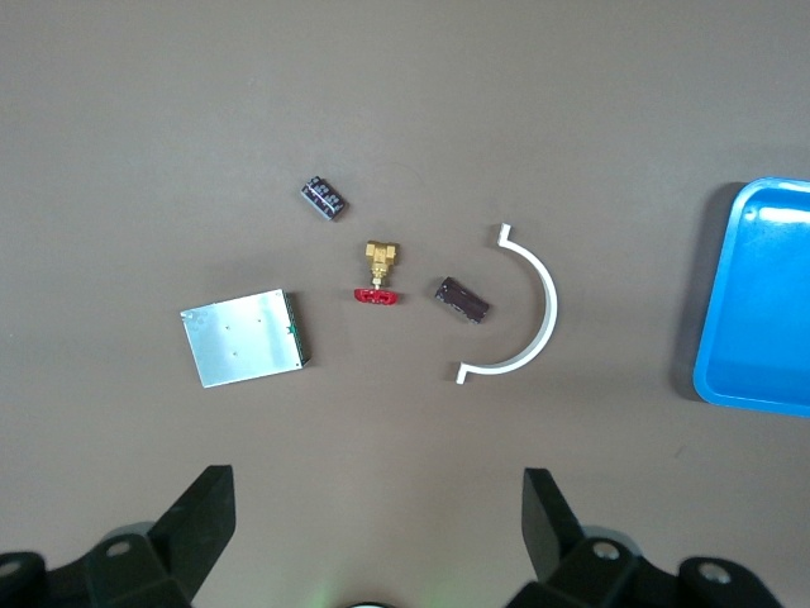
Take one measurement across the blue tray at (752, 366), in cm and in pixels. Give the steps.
True span ≈ 25.9 cm
Opposite edges: (751, 183), (751, 408)
Span in the image = 408 - 183 = 225 px
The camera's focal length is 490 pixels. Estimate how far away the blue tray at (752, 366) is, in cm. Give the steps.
Distance = focal length · true span / span in the image = 490 · 25.9 / 225 = 56.4 cm
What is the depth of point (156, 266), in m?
0.62
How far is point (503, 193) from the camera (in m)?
0.58
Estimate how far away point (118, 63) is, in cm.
57.9
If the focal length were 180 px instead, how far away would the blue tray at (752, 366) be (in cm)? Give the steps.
Distance = focal length · true span / span in the image = 180 · 25.9 / 225 = 20.7 cm
